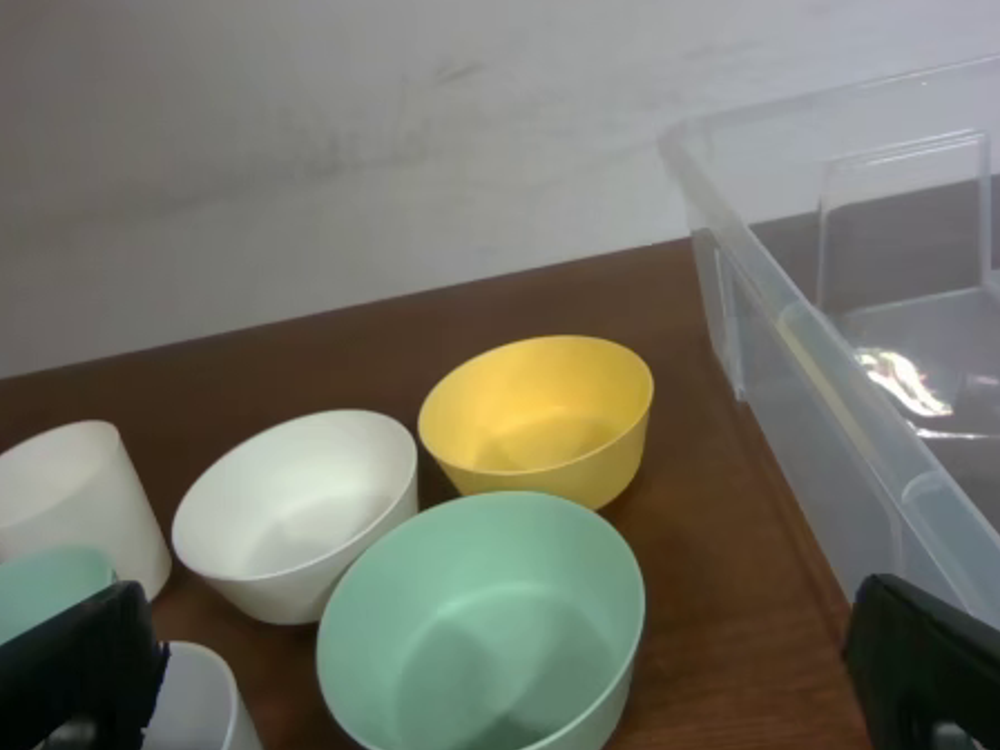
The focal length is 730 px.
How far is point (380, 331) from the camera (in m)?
0.59
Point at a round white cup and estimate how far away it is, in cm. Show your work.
Location: (297, 498)
Edge pixels: (220, 590), (380, 416)
Apparent span = sqrt((380 - 220)^2 + (590 - 416)^2) = 236 px
Physical span ≈ 11.6 cm
Depth = focal length * physical span / apparent span = 730 * 11.6 / 236 = 35.9 cm
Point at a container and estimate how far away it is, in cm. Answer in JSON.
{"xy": [958, 215], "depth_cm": 43.3}
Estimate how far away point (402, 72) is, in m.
0.55
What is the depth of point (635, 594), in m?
0.26
